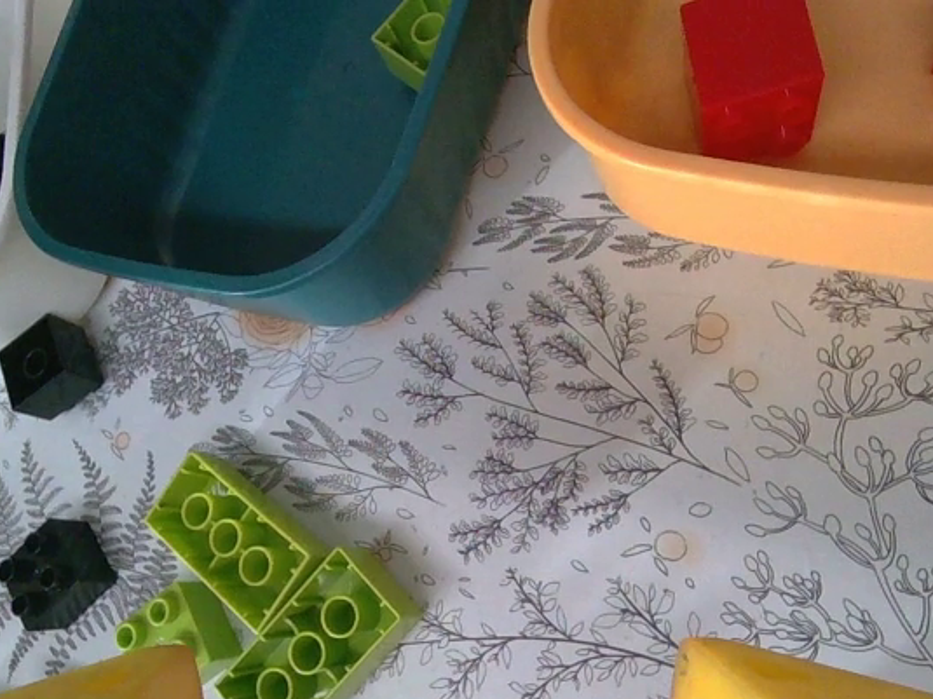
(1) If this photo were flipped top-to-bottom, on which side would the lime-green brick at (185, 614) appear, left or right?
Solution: Left
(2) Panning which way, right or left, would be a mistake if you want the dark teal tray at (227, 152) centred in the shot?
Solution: Right
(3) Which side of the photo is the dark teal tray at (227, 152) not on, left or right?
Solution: Right
